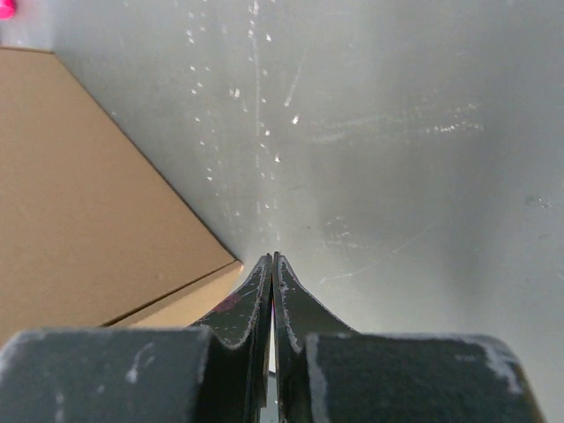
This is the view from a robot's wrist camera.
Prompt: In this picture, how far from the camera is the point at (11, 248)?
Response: 6.1 inches or so.

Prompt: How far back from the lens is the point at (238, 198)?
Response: 8.0 inches from the camera.

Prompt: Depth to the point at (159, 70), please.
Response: 8.5 inches, roughly.

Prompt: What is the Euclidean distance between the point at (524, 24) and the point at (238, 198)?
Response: Just about 5.9 inches.

